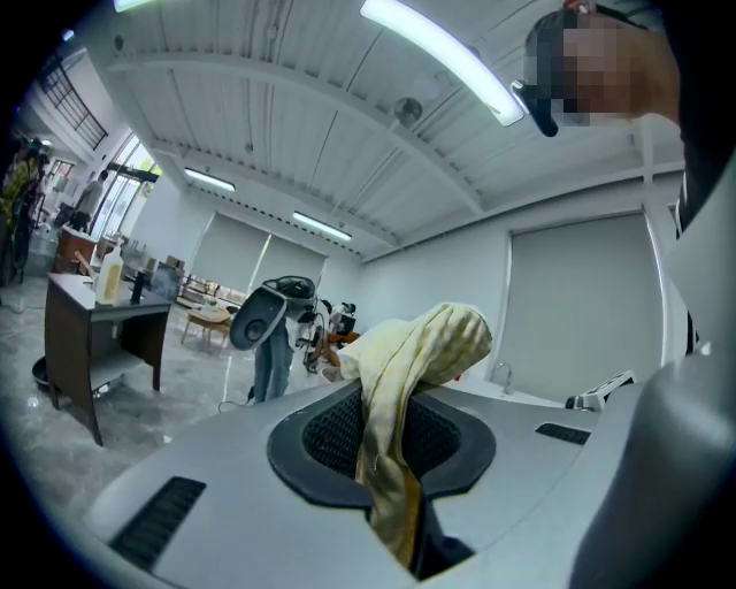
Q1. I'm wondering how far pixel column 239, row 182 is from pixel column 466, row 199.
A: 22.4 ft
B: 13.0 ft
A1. B

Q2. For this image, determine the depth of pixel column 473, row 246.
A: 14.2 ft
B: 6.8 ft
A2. B

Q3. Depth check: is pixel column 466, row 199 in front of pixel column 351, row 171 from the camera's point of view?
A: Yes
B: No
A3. A

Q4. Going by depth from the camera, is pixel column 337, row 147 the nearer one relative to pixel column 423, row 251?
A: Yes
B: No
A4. A

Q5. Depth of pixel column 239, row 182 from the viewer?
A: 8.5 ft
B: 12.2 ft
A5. A

